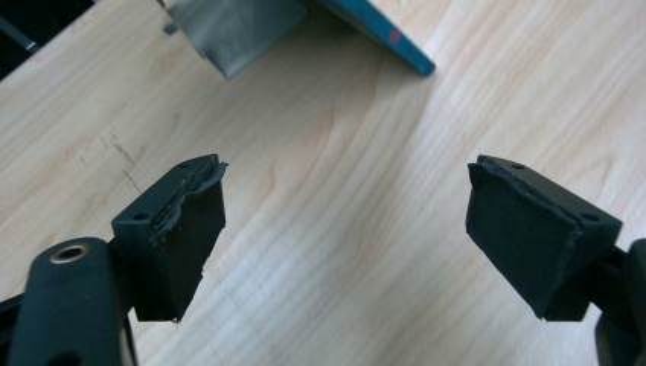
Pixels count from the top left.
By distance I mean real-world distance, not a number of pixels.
**Judging from the image, how far is the spot at pixel (255, 305) from the spot at pixel (186, 112)?**
15.0 cm

**Between the spot at pixel (342, 328) and the spot at pixel (31, 183), what's the distance?**
26.0 cm

**How much distance separates the camera from the spot at pixel (186, 112)?**
23.7 cm

**Out of the spot at pixel (31, 183) and the spot at pixel (607, 192), which one is the farther away?**
the spot at pixel (31, 183)

